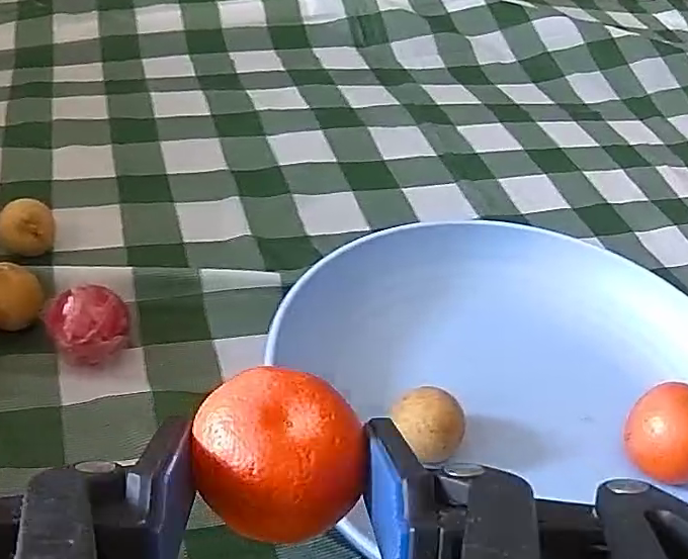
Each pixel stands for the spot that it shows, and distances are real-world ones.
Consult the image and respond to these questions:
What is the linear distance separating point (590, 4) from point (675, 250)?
13.63 inches

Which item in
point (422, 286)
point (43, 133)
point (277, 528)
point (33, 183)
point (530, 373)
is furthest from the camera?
point (43, 133)

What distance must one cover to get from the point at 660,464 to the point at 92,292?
8.34 inches

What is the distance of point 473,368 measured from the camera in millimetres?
293

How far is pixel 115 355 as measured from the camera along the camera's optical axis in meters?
0.27

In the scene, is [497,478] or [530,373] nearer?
[497,478]

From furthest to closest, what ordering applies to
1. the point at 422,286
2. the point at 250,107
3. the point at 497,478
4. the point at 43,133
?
the point at 250,107, the point at 43,133, the point at 422,286, the point at 497,478

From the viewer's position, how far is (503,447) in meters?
0.26

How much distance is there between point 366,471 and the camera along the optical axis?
136mm

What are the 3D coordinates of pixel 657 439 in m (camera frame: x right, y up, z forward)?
(0.110, -0.056, 0.243)

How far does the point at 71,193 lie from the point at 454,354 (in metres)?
0.20

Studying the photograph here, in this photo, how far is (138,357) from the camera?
0.27 m

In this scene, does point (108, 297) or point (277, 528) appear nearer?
point (277, 528)

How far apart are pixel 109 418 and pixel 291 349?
2.67 inches

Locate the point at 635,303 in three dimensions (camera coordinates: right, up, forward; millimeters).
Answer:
(128, -11, 313)

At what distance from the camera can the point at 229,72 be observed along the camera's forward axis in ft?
1.56

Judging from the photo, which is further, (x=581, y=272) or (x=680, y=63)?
(x=680, y=63)

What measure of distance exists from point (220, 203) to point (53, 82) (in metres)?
0.16

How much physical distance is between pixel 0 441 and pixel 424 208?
24.1cm

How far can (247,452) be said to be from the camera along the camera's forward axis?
0.13m

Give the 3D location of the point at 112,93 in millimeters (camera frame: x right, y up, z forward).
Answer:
(-141, 114, 436)

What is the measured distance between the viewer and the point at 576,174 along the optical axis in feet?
1.41

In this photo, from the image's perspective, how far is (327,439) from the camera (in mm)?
134
